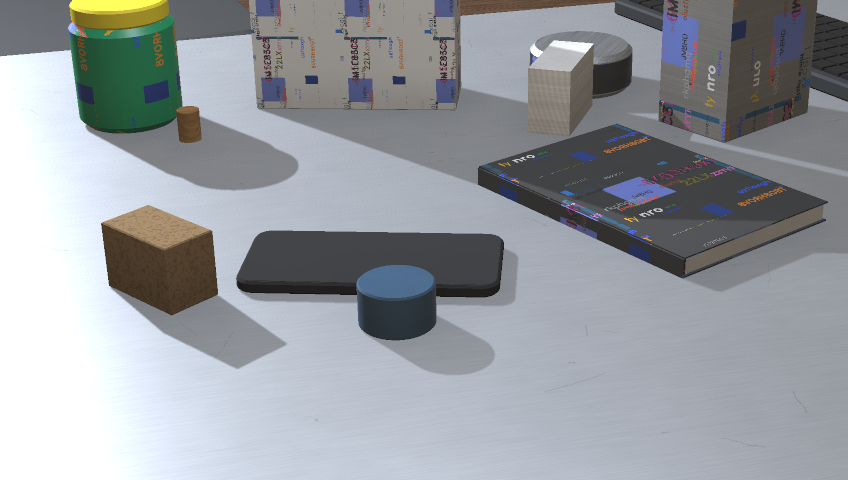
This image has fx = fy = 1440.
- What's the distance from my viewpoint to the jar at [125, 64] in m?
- It's about 1.10 meters away.
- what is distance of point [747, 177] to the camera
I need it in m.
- It's roughly 0.98 meters from the lens.
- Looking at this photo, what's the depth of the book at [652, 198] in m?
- I'd estimate 0.95 meters.
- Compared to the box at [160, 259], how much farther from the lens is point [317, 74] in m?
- The gap is 0.33 meters.
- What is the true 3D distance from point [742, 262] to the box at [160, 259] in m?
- About 0.35 meters.
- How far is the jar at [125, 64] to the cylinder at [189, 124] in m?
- 0.07 meters or so.
